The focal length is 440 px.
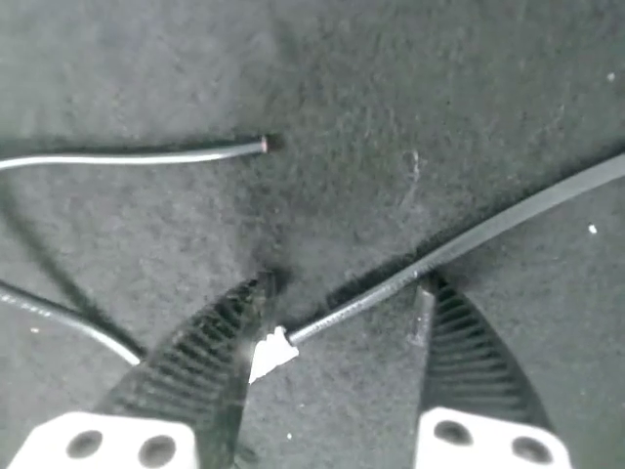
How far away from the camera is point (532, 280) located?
0.11m

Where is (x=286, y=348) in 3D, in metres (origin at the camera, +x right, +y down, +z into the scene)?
(-0.010, 0.032, 0.123)

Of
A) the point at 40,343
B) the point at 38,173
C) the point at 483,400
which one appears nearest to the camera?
the point at 483,400

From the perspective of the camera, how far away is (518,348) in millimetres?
121

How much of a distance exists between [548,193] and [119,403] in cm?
9.9

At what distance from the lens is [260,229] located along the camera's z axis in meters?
0.11

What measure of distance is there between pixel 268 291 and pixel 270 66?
2.09 inches

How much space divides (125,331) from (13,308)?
31mm

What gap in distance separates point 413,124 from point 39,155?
8.4 centimetres

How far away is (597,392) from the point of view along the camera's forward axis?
0.13 meters

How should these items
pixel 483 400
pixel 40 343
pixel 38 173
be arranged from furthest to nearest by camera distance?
pixel 40 343 > pixel 38 173 > pixel 483 400

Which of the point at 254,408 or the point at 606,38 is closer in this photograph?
the point at 606,38

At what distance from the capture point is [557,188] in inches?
3.89

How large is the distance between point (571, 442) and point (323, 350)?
3.33 inches

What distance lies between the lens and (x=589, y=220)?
10.3cm

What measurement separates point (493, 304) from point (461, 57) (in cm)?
6.2

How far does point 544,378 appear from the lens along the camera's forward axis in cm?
12.5

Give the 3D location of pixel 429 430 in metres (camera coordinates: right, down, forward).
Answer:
(0.018, 0.033, 0.074)

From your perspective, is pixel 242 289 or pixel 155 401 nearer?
pixel 155 401

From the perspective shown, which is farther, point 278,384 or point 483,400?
point 278,384

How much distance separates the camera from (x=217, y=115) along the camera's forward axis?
9.5 centimetres

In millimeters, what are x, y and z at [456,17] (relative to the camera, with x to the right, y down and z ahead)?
(25, -42, 84)

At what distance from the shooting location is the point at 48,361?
0.13m
